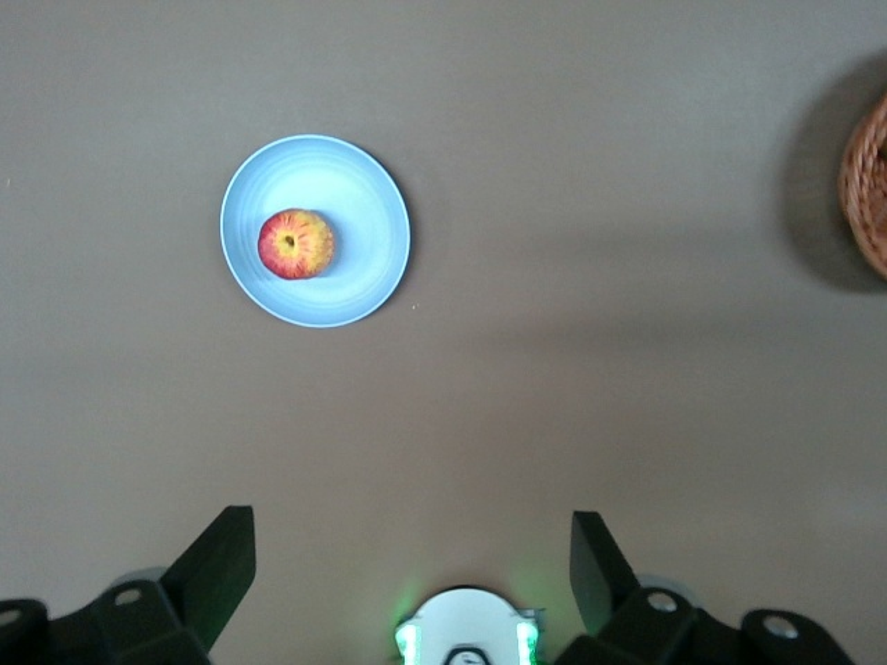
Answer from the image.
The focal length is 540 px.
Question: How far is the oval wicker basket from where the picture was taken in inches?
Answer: Roughly 19.3 inches from the viewpoint.

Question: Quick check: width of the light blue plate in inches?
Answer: 7.9 inches, roughly.

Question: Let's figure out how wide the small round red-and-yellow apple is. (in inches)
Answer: Approximately 2.9 inches.

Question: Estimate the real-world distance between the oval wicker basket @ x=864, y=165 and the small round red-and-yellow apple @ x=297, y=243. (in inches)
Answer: It's about 21.0 inches.

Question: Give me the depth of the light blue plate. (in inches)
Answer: 22.1 inches, roughly.

